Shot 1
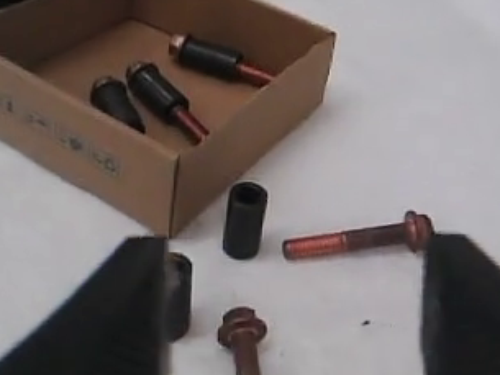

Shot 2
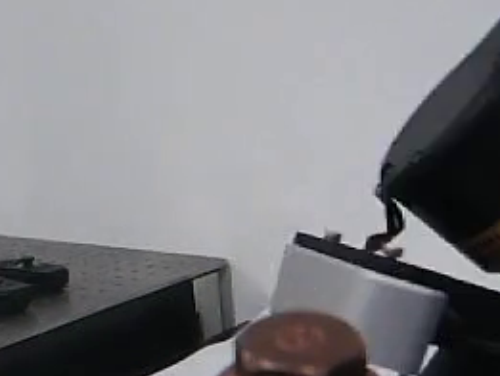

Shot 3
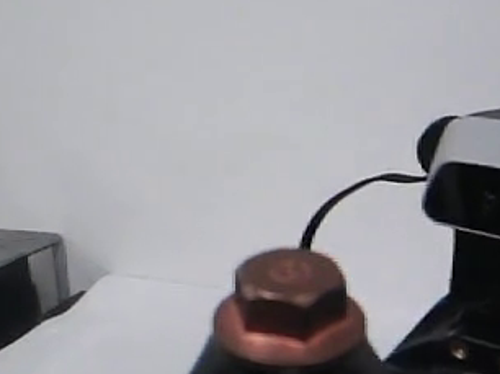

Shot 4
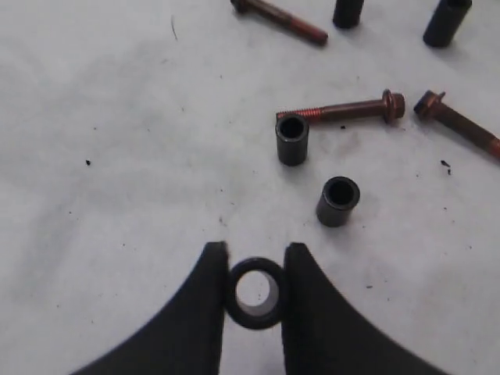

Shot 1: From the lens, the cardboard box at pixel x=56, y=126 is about 39 centimeters away.
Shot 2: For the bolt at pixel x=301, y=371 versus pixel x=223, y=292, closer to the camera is the bolt at pixel x=301, y=371.
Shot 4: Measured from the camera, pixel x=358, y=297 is 19 centimeters away.
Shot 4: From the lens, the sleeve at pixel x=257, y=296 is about 19 centimeters away.
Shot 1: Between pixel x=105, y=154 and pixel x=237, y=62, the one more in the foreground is pixel x=105, y=154.
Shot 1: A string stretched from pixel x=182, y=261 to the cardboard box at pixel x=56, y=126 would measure 10 centimeters.
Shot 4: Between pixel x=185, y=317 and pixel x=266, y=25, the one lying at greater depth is pixel x=266, y=25.
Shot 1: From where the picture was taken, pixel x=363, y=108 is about 48 centimeters away.
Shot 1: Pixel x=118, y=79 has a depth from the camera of 45 centimeters.
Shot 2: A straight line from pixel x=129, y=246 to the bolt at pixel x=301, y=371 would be 103 centimeters long.
